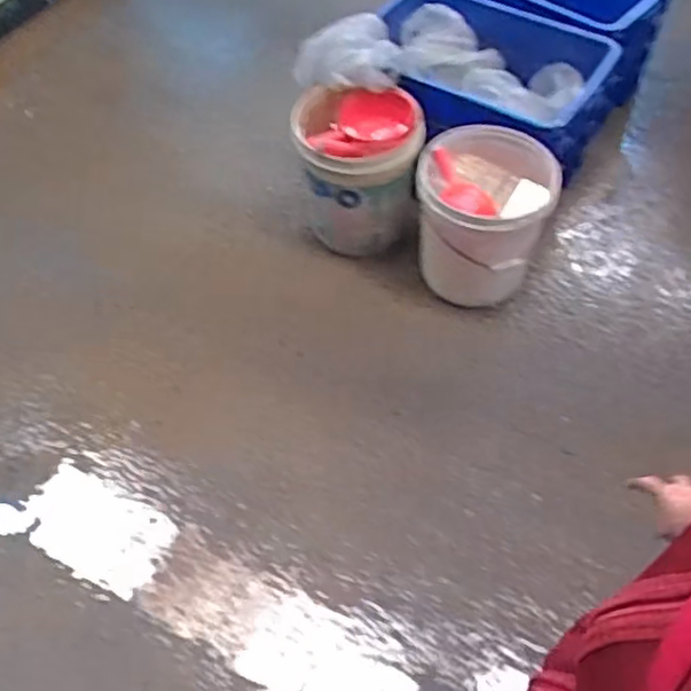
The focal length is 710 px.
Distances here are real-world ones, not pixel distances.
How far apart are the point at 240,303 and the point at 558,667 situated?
151.9 cm

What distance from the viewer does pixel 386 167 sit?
5.901ft

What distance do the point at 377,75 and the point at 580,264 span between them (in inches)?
31.00

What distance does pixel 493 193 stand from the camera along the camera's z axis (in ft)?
5.882

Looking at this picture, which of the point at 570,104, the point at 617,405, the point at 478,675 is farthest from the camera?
the point at 570,104

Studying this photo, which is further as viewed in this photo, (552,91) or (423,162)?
(552,91)

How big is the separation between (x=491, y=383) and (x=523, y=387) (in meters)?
0.082

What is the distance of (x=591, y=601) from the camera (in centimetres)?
143.4

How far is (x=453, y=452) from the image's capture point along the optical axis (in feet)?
5.510

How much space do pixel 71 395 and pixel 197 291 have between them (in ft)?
1.416

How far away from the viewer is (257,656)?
1.366 meters

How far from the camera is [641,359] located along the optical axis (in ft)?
6.111

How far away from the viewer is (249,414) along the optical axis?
5.664 ft

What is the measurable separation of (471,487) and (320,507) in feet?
1.156

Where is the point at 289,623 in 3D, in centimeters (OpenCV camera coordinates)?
(-11.1, 55.2, 139.2)

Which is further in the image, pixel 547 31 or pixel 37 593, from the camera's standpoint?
pixel 547 31

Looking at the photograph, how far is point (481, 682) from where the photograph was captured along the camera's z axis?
1.352m

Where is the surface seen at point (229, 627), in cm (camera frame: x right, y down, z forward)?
(-22.8, 55.5, 138.2)

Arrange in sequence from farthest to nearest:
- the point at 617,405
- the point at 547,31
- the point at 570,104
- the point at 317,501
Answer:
the point at 547,31 → the point at 570,104 → the point at 617,405 → the point at 317,501

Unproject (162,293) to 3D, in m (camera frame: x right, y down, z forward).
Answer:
(-0.503, -0.141, 1.935)

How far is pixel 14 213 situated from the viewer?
82.39 inches

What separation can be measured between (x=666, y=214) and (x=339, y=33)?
116.8 cm

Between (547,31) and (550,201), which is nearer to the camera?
(550,201)
